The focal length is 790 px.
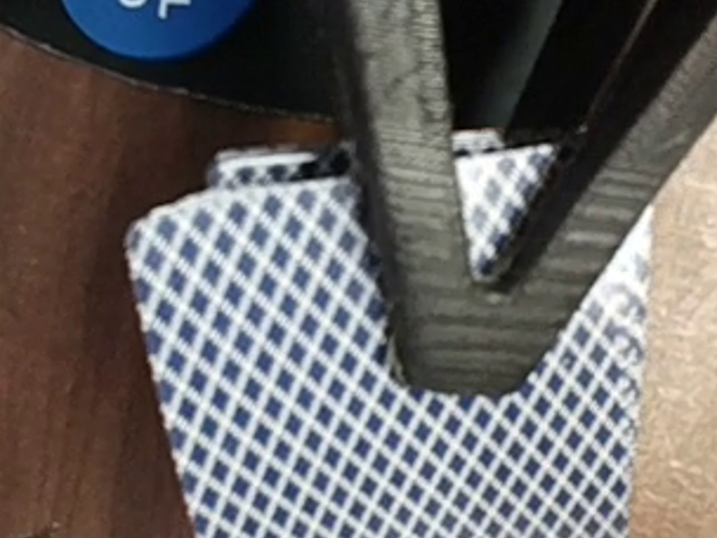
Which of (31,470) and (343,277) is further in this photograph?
(31,470)

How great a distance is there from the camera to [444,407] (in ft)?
0.343

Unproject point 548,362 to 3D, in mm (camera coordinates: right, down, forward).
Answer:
(26, 13, 105)

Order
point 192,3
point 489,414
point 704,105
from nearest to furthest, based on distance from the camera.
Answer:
point 704,105, point 489,414, point 192,3

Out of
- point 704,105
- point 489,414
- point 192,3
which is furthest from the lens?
point 192,3

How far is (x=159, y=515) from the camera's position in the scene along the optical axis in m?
0.164

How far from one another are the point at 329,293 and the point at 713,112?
51 mm

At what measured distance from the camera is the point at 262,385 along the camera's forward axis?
0.317 ft

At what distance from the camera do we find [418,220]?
9.0 centimetres

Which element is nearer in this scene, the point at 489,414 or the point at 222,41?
the point at 489,414

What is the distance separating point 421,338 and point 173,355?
30 mm

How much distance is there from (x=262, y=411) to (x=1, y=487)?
10.3 cm

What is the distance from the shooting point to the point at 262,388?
0.318 ft

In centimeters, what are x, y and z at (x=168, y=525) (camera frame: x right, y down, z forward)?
(-4.1, 5.6, 16.4)

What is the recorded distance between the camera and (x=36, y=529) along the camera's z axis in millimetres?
166

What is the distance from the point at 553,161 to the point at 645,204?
1.3 cm

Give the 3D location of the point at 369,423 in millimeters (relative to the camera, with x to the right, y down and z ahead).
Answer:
(1, 20, 102)

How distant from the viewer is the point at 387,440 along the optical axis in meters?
0.104

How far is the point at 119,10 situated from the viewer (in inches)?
6.05

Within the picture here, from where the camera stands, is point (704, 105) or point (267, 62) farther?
point (267, 62)

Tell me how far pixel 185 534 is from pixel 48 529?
0.033m

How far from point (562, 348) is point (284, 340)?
3.8cm

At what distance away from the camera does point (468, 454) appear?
107 millimetres
